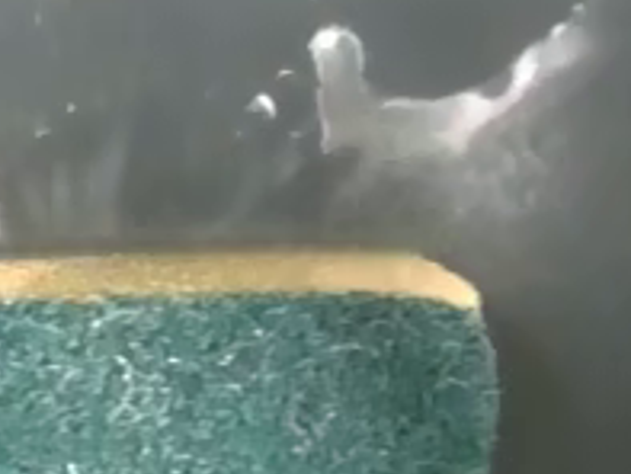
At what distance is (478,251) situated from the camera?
10.6cm

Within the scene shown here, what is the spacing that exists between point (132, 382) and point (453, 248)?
42mm

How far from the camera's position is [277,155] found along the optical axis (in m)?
0.103

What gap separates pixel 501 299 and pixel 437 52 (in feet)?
0.082

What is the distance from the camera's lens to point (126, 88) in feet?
0.331

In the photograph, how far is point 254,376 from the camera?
7.6 cm

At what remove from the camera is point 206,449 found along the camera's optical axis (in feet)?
0.251

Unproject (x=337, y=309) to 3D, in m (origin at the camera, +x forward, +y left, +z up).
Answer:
(0.077, -0.001, -0.005)

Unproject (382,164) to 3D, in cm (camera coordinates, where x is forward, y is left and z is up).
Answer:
(10.5, -0.6, 0.7)

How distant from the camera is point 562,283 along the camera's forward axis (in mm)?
107

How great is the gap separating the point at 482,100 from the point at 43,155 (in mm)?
43

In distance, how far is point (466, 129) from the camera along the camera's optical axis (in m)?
0.105

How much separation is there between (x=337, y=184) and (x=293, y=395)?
0.032 m

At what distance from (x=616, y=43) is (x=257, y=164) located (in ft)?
0.119

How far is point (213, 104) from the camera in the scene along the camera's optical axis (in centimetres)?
10.2

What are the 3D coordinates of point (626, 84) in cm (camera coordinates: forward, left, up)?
(10.7, -2.9, 1.4)

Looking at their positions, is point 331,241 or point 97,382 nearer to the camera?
point 97,382

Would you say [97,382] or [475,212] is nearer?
[97,382]

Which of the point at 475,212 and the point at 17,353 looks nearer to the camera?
the point at 17,353

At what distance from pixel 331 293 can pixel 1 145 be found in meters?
0.041

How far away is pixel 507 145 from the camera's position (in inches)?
4.17
